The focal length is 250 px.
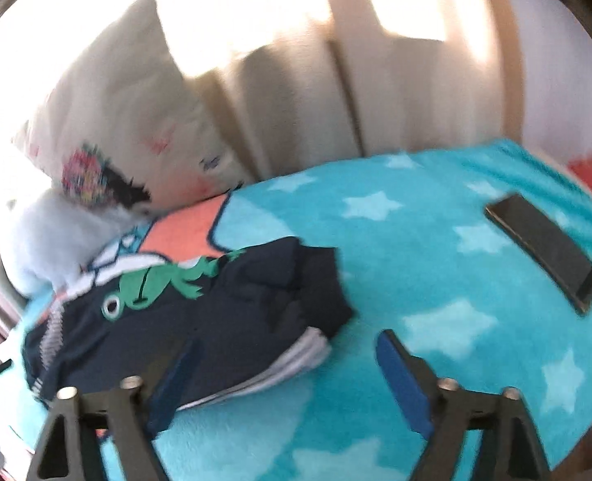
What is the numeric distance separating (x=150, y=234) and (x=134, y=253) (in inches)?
1.50

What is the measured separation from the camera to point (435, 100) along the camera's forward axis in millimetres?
314

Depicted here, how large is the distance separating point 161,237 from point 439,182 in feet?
1.216

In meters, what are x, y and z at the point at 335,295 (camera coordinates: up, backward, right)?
(-0.032, -0.143, 0.023)

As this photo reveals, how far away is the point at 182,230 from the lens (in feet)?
1.030

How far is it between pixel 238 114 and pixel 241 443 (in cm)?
35.3

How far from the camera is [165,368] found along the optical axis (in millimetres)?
69

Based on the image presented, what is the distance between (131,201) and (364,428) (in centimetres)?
39.6

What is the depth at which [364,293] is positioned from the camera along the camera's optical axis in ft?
0.597

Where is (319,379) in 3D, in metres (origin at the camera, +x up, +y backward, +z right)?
(-0.086, -0.139, 0.015)

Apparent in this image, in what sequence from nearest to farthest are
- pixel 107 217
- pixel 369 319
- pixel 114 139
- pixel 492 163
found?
pixel 369 319 < pixel 114 139 < pixel 492 163 < pixel 107 217

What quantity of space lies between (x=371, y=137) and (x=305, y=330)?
326 mm

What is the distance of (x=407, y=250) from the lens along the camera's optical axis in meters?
0.202

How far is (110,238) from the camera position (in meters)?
0.353

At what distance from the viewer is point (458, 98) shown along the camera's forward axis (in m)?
0.299

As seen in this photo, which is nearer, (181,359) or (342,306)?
(181,359)

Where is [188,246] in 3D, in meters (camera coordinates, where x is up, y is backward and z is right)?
(-0.006, -0.284, -0.129)

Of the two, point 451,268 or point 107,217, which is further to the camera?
point 107,217

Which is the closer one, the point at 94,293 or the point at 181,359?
the point at 181,359

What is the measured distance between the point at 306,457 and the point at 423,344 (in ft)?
0.330

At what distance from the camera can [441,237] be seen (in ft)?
0.664

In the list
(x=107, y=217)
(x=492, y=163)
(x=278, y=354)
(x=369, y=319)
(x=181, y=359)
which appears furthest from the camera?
(x=107, y=217)

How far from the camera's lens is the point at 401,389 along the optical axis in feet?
0.245
